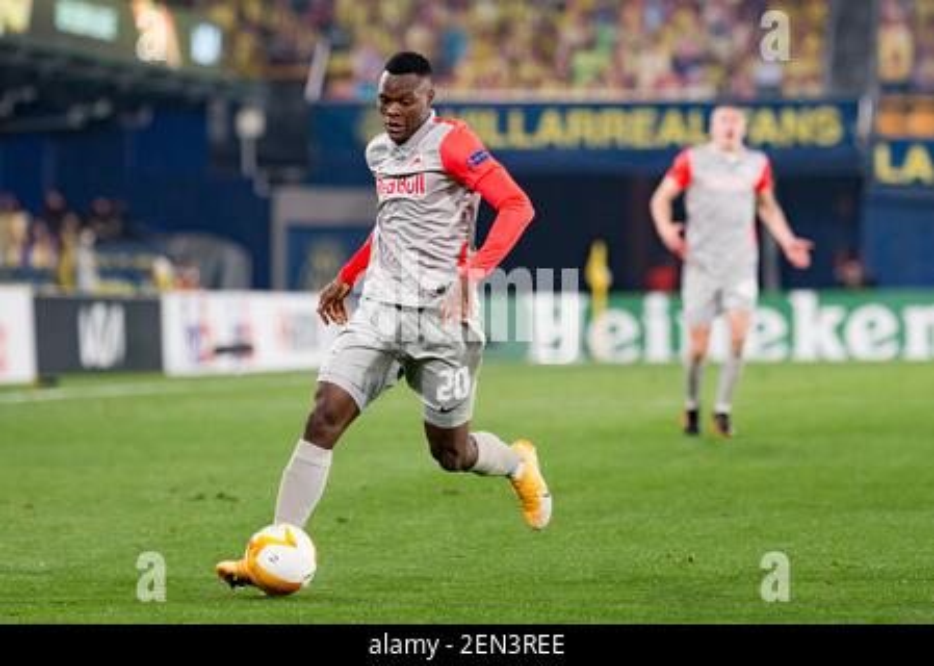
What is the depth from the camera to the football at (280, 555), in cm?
889.8
